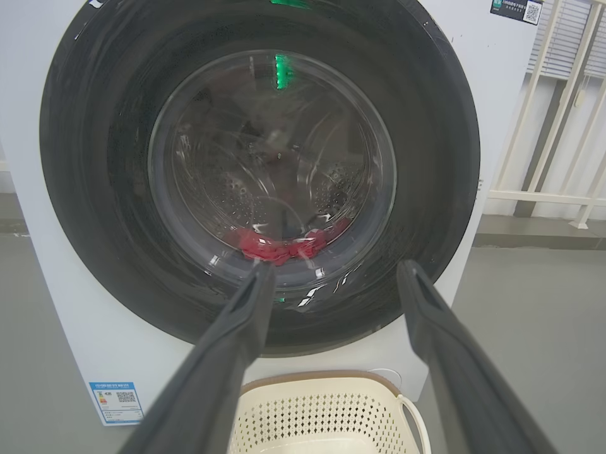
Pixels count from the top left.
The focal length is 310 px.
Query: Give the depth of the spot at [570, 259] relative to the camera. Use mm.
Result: 1305 mm
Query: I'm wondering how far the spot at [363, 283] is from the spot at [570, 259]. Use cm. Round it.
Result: 147 cm
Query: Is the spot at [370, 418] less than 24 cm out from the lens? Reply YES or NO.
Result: NO
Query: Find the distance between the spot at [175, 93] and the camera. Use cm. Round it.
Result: 36 cm
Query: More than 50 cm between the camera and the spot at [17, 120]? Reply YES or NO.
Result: NO
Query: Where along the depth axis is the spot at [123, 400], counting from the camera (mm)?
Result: 530 mm
